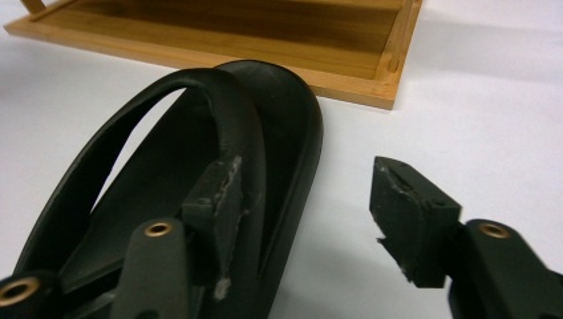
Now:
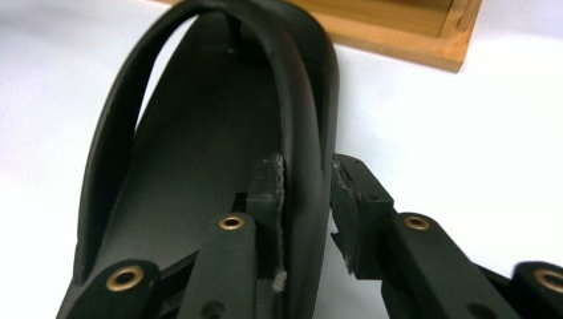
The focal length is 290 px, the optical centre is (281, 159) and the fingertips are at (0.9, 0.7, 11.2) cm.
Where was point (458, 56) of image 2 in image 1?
[390, 95]
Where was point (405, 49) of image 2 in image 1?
[344, 91]
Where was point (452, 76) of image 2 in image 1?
[386, 114]
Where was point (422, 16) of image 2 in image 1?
[359, 59]
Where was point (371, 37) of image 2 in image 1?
[313, 81]
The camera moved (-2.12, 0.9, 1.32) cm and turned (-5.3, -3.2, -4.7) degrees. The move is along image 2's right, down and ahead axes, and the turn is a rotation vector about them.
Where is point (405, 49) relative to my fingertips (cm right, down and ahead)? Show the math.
In image 1: (344, 91)
Lens distortion: small
With the camera's turn undone = (344, 91) rotated by (5.3, 3.2, 4.7) degrees = (370, 67)
Disparity in x = 370 - 405 = -35 px
Pixels from centre = 370 - 281 = 89 px
Depth = (focal length * move right - pixels from centre * move ahead) / disparity = (290 * (-2.12) - 89 * 1.32) / (-35) = (-614.8 - 117.48) / (-35) = -732.28 / (-35) = 20.9 cm
Right of the camera ~ 9.1 cm
Down from the camera ~ -8.0 cm
From the fingertips = (right, down, depth) - fingertips = (9.1, -8.0, 20.9) - (0.9, 0.7, 11.2) = (8.2, -8.7, 9.7) cm
Would closing now pinch that exact spot? no
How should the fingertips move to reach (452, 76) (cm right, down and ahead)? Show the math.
In image 1: (386, 114)
Lens distortion: small
With the camera's turn undone = (386, 114) rotated by (5.3, 3.2, 4.7) degrees = (411, 95)
Disparity in x = 411 - 452 = -41 px
Pixels from centre = 411 - 281 = 130 px
Depth = (focal length * move right - pixels from centre * move ahead) / disparity = (290 * (-2.12) - 130 * 1.32) / (-41) = (-614.8 - 171.6) / (-41) = -786.4 / (-41) = 19.2 cm
Right of the camera ~ 11.5 cm
Down from the camera ~ -5.5 cm
From the fingertips = (right, down, depth) - fingertips = (11.5, -5.5, 19.2) - (0.9, 0.7, 11.2) = (10.6, -6.2, 8.0) cm
Would closing now pinch that exact spot? no
